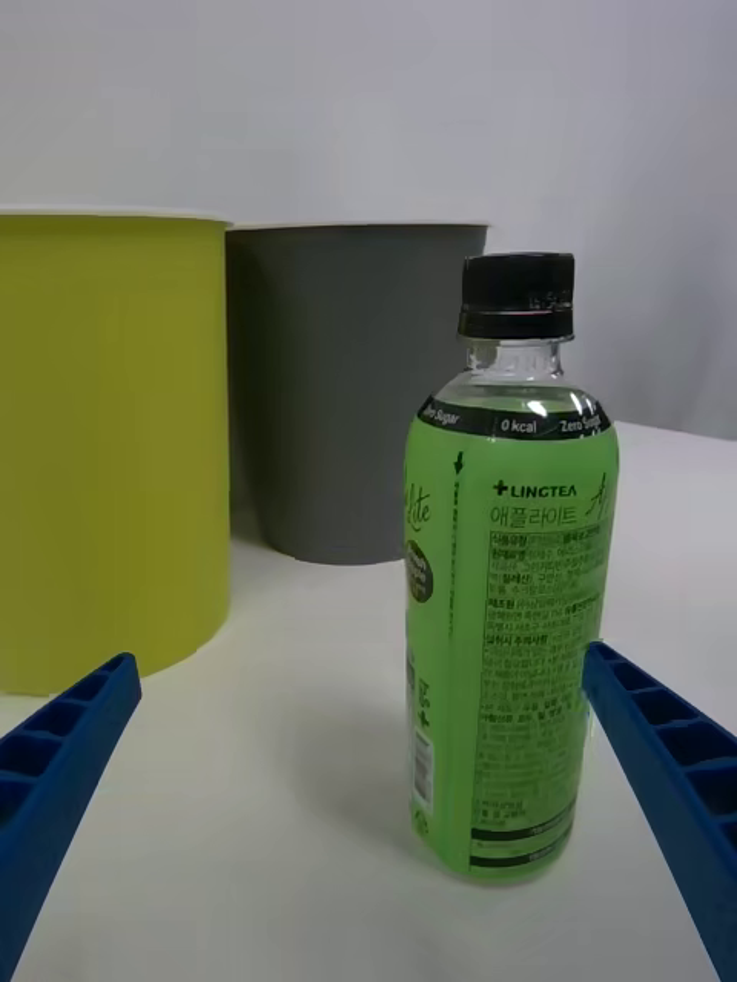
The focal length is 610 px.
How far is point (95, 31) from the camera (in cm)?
38.2
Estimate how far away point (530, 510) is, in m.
0.158
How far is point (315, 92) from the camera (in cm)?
49.2
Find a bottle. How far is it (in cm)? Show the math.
Pixel: (513, 591)
Edges: (406, 566), (607, 566)
Span in pixels = 607 - 406 = 201 px
Actual span ≈ 6.0 cm
Distance from the camera = focal length × actual span / span in pixels = 610 × 6.0 / 201 = 18.2 cm
